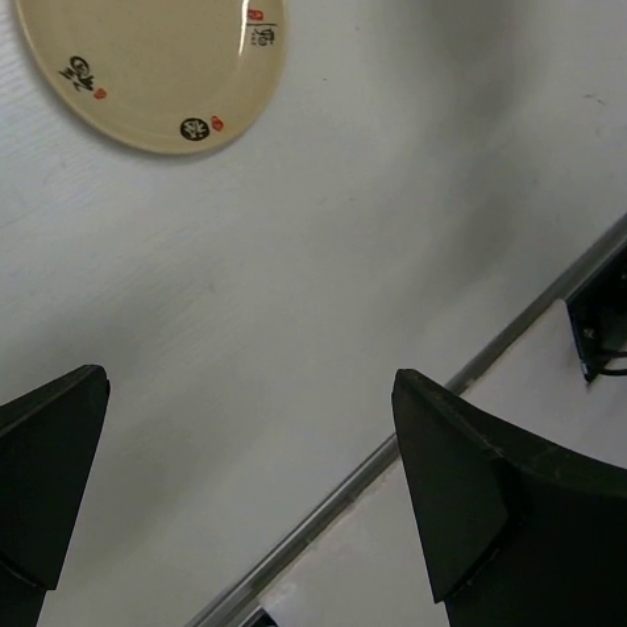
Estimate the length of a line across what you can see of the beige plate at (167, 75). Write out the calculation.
Actual size ≈ 13.6 cm
Edge pixels: (46, 77), (278, 77)
Size in the image = 278 − 46 = 232 px
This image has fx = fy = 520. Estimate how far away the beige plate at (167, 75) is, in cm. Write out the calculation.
Depth = focal length × actual size / size in the image = 520 × 13.6 / 232 = 30.5 cm
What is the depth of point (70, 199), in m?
0.286
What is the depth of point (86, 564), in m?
0.331
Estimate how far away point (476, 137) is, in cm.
42.5
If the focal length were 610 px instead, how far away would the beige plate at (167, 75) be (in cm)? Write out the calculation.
Depth = focal length × actual size / size in the image = 610 × 13.6 / 232 = 35.8 cm
